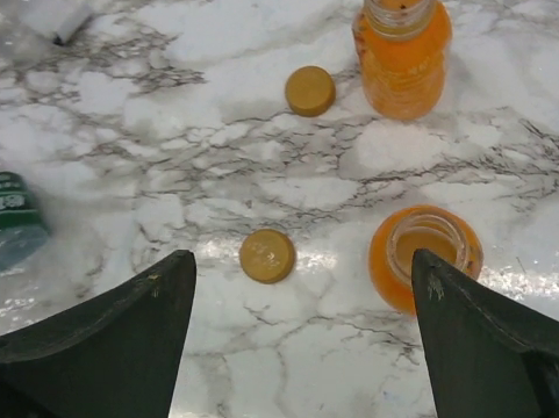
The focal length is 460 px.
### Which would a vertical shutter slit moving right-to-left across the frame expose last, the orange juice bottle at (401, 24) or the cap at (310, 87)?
the cap

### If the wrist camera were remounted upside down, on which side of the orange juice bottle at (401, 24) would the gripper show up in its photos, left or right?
right

